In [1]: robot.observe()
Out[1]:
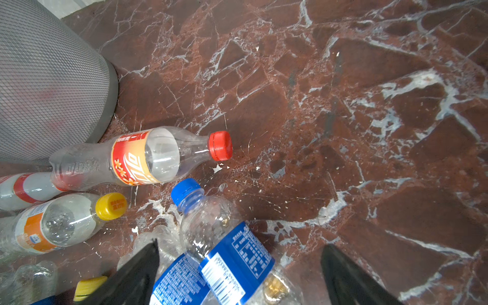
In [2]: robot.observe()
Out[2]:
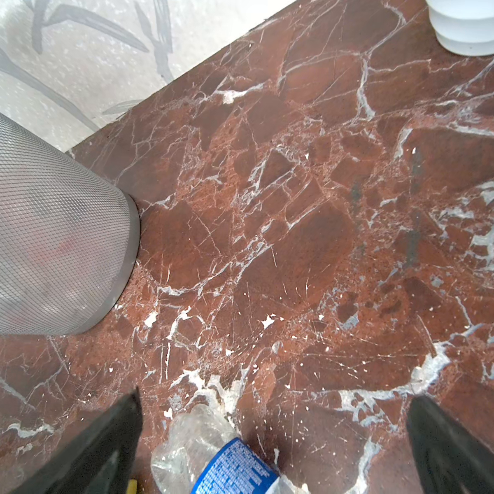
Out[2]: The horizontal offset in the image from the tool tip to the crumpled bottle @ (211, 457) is 4.1 cm left.
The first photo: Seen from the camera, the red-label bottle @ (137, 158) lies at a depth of 18.1 cm.
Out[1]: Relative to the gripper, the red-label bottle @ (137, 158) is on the left.
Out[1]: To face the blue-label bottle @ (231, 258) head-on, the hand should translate 0.3 cm left and 4.2 cm down.
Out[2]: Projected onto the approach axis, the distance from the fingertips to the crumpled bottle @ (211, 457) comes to 5.4 cm.
